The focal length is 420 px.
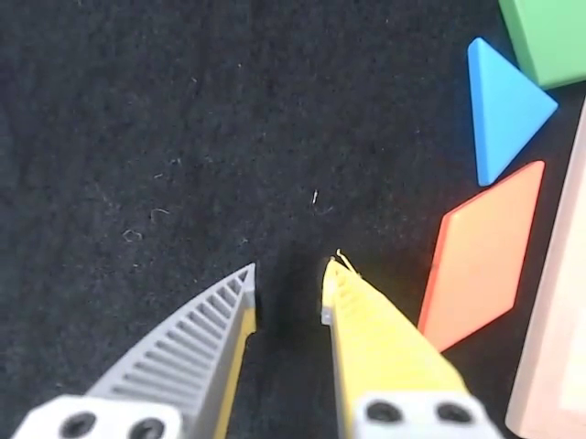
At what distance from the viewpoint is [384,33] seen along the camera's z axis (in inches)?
5.47

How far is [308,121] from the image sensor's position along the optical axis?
0.14 m

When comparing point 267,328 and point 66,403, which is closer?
point 66,403

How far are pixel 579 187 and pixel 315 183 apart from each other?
8.6 centimetres

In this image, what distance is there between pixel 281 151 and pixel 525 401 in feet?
0.37

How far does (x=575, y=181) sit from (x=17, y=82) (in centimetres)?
18.8

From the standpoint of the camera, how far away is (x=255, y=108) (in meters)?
0.14

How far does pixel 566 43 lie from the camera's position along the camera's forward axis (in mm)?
132

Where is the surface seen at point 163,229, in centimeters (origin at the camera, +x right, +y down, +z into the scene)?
(-4.0, 0.5, 13.8)

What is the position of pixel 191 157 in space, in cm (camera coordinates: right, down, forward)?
(-3.0, -1.9, 13.8)

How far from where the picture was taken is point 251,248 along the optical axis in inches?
5.40

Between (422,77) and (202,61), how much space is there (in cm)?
7.3

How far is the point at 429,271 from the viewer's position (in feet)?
0.45

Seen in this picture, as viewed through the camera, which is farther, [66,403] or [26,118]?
[26,118]

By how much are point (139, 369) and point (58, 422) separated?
19mm

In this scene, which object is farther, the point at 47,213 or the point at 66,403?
the point at 47,213

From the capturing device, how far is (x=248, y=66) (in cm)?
14.0

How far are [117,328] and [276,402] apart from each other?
0.06m

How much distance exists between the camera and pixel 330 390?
0.443ft

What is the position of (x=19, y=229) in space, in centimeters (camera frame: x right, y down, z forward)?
(-8.7, 0.5, 13.9)

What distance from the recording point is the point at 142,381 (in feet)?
0.27
